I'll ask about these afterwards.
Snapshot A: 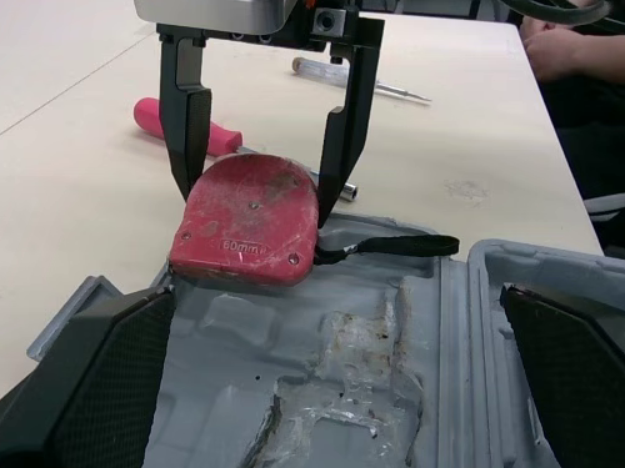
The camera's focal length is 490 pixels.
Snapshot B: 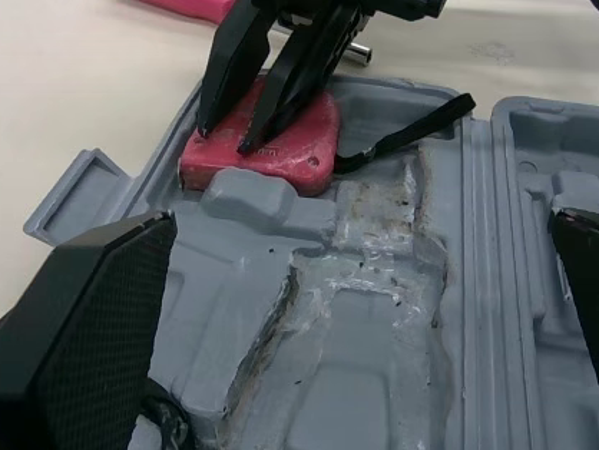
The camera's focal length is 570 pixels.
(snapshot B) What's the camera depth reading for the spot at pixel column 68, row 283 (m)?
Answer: 0.070 meters
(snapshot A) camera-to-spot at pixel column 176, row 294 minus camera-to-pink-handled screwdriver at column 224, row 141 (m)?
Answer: -0.126 meters
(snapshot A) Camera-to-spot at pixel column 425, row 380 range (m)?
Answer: 0.177 meters
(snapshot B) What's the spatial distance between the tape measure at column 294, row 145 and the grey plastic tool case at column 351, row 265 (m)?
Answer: 0.057 meters
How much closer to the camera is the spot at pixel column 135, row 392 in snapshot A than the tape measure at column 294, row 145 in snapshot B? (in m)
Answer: 0.142 meters
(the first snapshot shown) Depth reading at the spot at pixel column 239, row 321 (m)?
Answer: 0.195 meters
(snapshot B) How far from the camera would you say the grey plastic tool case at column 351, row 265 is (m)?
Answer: 0.189 meters
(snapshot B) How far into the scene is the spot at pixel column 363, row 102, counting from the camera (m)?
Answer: 0.243 meters
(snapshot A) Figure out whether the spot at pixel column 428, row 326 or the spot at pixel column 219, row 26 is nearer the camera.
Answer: The spot at pixel column 219, row 26
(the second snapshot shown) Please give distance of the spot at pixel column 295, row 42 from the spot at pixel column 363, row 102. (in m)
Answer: 0.044 meters
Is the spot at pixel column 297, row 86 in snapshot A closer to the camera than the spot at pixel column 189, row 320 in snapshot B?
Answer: Nope
